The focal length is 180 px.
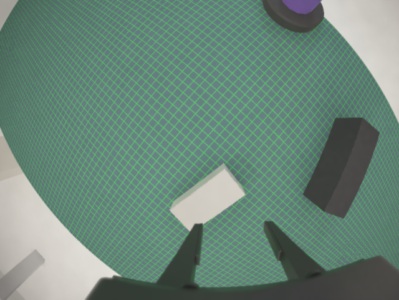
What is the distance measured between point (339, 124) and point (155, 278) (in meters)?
0.367

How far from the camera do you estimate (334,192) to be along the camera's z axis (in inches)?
6.19

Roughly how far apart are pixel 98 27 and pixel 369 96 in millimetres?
430

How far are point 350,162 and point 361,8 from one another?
1.469m

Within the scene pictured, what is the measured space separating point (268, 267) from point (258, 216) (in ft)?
0.340

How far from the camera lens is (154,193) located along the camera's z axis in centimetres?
23.1

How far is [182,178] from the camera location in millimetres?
225

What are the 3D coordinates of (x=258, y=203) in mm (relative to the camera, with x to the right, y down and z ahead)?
(77, 71, 223)

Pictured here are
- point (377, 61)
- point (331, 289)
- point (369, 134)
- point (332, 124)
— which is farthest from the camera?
point (377, 61)

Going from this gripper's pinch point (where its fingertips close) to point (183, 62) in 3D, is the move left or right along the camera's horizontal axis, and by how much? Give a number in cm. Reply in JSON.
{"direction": "left", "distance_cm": 4.0}

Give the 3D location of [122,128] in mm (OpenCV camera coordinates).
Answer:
(-99, -27, 222)

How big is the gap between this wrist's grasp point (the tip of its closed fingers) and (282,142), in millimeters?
149

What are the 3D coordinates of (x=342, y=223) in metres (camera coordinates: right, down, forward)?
(0.232, 0.122, 0.219)

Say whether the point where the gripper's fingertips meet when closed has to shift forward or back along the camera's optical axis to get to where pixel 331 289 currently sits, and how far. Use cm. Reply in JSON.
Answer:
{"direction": "back", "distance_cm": 7.4}

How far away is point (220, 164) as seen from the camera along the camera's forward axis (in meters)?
0.219

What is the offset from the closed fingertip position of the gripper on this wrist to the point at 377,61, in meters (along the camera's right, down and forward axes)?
(1.139, -0.641, 0.587)

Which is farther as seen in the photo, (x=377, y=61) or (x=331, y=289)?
(x=377, y=61)

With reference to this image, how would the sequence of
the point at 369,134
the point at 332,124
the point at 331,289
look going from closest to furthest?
1. the point at 331,289
2. the point at 369,134
3. the point at 332,124

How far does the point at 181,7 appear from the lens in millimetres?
195

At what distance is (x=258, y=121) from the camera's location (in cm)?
20.9

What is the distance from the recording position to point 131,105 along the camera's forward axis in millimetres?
217

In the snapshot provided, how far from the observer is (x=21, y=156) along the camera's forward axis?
0.807ft

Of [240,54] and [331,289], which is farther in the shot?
[240,54]

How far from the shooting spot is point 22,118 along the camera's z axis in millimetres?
235

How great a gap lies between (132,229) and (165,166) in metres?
0.113

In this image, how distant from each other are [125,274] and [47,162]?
23.6 cm
